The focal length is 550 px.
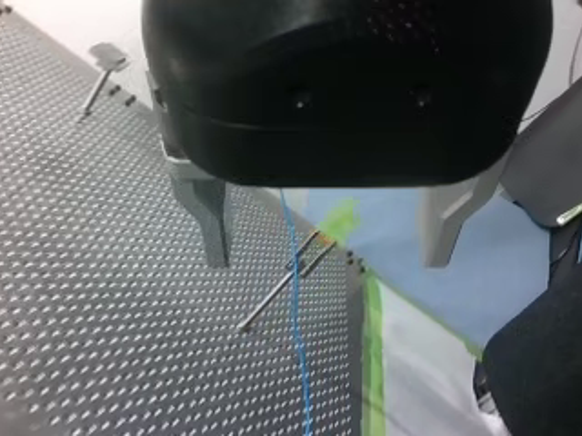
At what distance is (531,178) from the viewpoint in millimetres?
1544

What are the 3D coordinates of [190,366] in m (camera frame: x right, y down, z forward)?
(-0.109, 0.160, 0.592)

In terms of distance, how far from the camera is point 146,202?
2.523ft

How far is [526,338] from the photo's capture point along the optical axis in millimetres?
1039

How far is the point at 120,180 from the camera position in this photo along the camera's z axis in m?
0.767

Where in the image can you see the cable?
[295, 307]

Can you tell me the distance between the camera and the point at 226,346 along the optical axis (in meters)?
0.653

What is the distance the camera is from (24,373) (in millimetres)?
462

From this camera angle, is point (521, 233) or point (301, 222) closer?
point (301, 222)

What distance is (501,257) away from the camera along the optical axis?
4.633 ft

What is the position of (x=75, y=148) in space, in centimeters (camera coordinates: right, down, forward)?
(-29.4, -9.5, 75.5)

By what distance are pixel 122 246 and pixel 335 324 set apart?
354 millimetres

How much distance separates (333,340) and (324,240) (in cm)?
28.3

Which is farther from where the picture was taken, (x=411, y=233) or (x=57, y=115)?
(x=411, y=233)

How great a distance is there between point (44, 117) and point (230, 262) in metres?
0.324

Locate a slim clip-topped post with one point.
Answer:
[277, 291]

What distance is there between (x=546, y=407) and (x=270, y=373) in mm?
539

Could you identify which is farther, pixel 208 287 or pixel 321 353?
pixel 321 353

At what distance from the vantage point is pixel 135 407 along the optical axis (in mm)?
507
